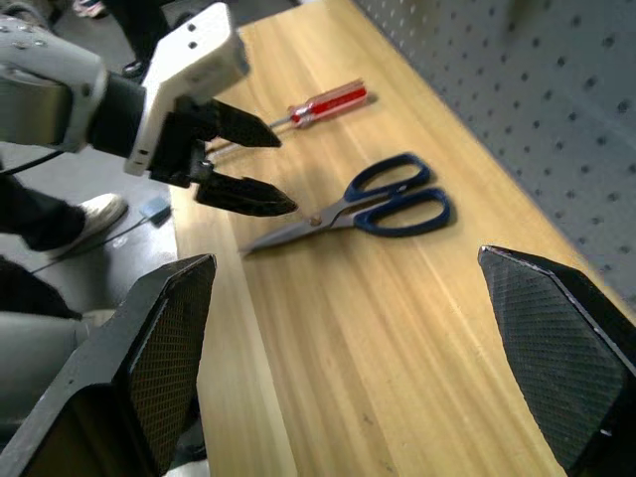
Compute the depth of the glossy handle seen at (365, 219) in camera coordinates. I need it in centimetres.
32.1
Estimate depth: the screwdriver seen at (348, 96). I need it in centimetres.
40.9
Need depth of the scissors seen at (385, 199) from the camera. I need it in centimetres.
33.5
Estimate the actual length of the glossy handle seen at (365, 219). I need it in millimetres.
77
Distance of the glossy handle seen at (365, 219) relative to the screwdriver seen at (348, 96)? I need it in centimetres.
15.8
